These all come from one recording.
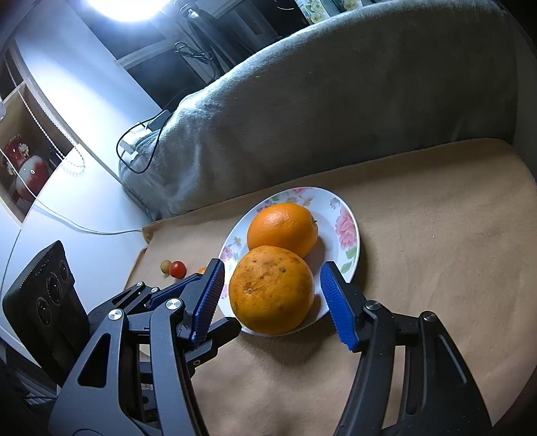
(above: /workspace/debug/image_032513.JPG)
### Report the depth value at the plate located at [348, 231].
7.2 inches

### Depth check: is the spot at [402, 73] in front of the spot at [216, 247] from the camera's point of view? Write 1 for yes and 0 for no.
1

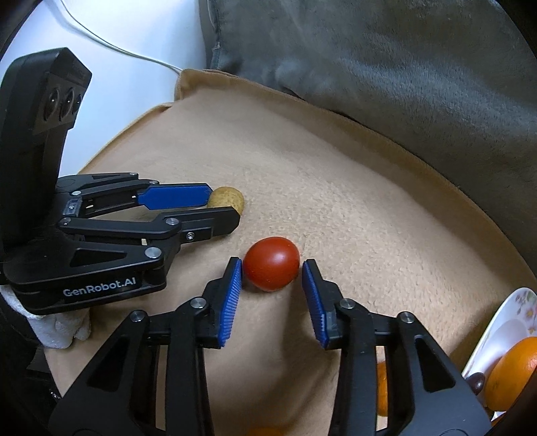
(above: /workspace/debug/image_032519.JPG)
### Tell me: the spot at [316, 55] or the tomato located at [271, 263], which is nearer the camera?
the tomato located at [271, 263]

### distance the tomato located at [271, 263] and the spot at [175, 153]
6.3 inches

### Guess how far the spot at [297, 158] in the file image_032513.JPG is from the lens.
10.4 inches

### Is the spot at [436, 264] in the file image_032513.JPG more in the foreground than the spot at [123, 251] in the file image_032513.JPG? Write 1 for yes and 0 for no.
1

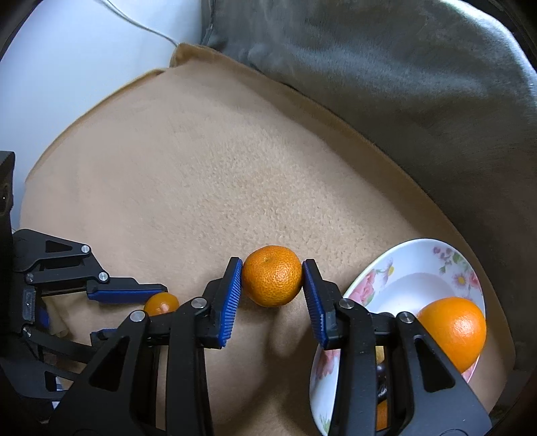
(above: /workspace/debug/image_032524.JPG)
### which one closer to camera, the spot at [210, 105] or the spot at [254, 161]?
the spot at [254, 161]

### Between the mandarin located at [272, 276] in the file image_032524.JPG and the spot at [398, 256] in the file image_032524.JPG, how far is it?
3.3 inches

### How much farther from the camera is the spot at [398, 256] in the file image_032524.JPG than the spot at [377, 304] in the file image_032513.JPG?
1.6 inches

